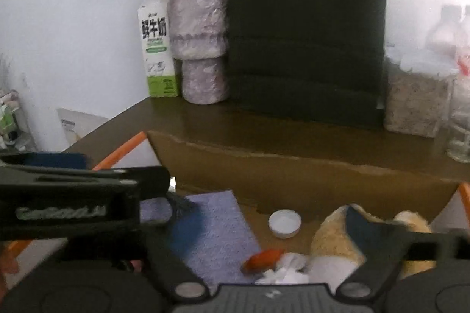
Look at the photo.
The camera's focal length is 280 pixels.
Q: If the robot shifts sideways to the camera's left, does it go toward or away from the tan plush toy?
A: Away from
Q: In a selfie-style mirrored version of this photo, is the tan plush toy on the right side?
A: No
